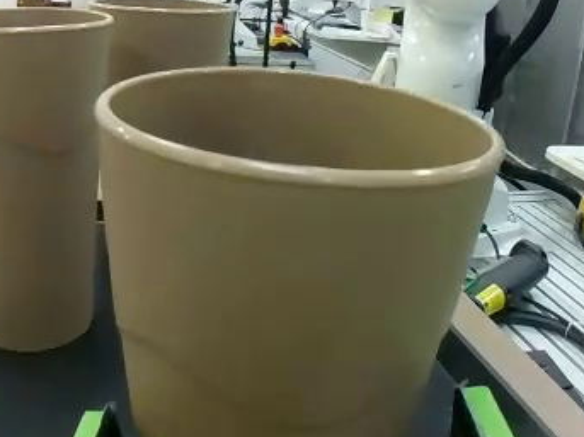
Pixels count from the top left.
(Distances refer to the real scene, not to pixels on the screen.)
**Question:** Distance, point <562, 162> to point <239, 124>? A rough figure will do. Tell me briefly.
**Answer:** Looks like 960 millimetres.

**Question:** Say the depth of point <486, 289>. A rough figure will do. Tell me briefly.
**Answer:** It's roughly 611 millimetres from the lens.

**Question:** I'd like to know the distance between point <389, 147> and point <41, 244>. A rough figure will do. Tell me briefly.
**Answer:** It's about 171 millimetres.

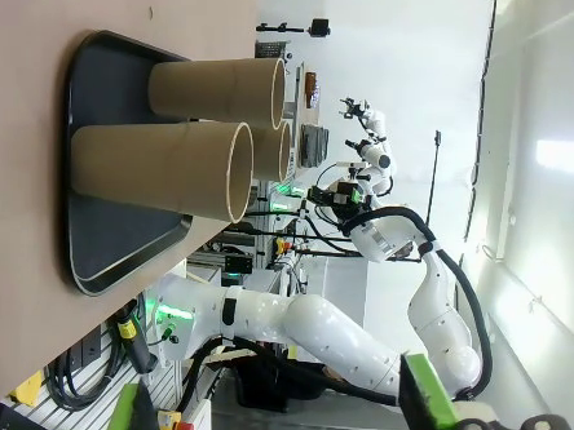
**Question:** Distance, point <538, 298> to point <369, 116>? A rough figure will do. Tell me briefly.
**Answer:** Looks like 1737 millimetres.

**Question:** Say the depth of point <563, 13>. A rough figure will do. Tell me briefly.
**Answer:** It's roughly 2697 millimetres from the lens.

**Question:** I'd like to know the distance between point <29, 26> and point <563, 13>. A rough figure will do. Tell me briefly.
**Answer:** It's about 3459 millimetres.

